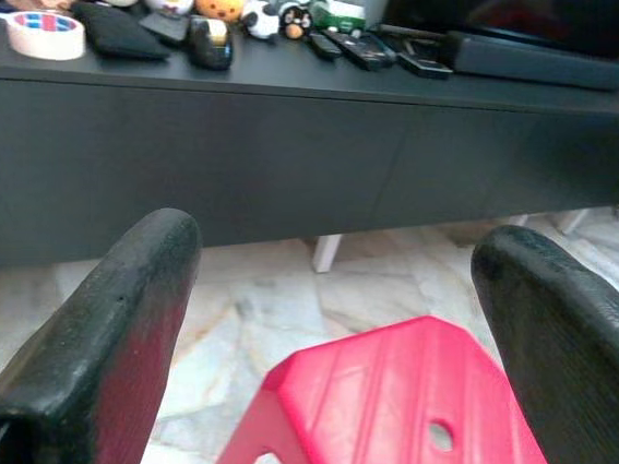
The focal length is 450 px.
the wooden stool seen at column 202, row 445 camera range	Not in frame.
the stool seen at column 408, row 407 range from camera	45.8 cm.
